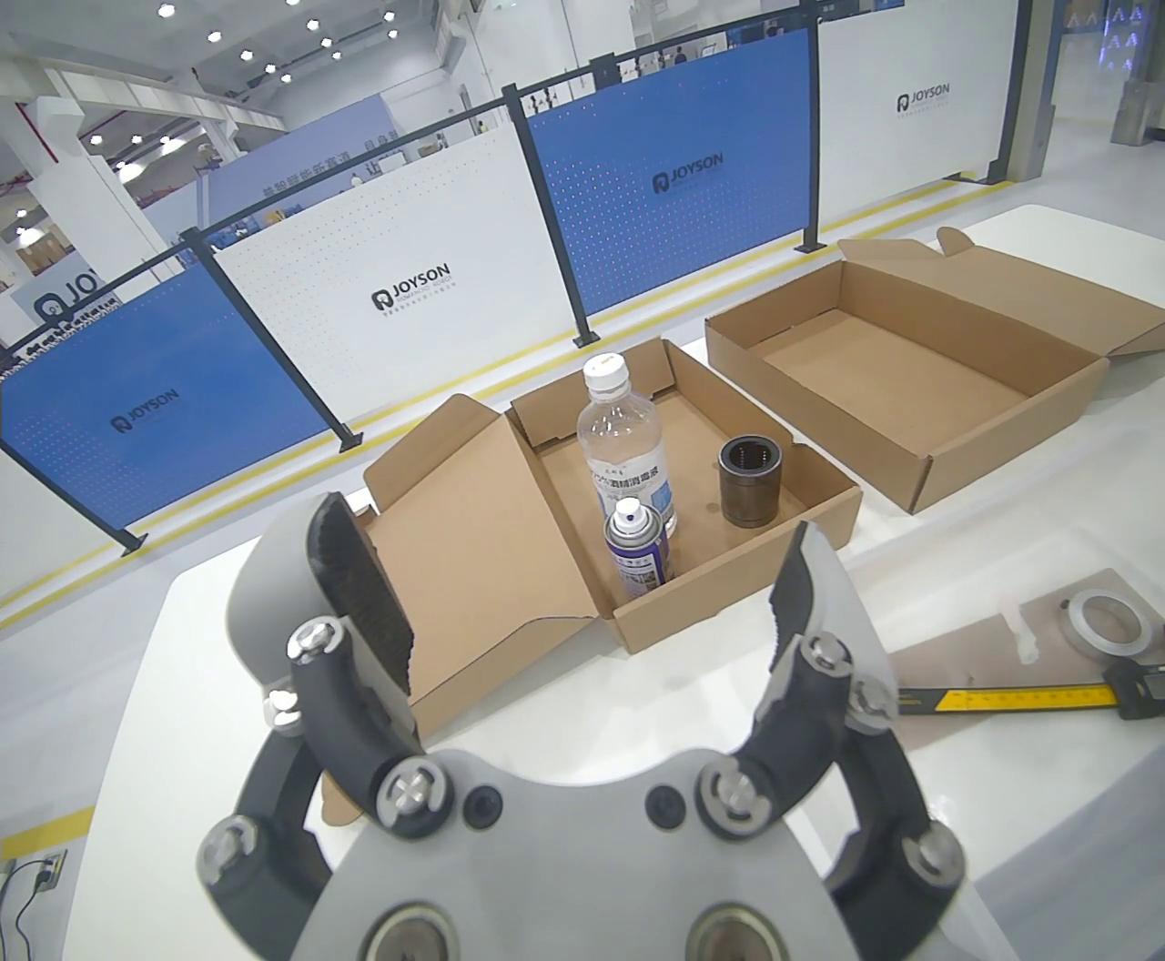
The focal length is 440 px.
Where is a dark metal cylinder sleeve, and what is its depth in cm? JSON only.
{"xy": [751, 478], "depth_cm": 35.0}
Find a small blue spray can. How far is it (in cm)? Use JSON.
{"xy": [637, 547], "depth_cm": 30.4}
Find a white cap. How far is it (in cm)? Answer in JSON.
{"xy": [606, 374], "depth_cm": 29.8}
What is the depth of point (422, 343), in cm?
230.8
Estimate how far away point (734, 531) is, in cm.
39.8
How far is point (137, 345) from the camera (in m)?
1.911
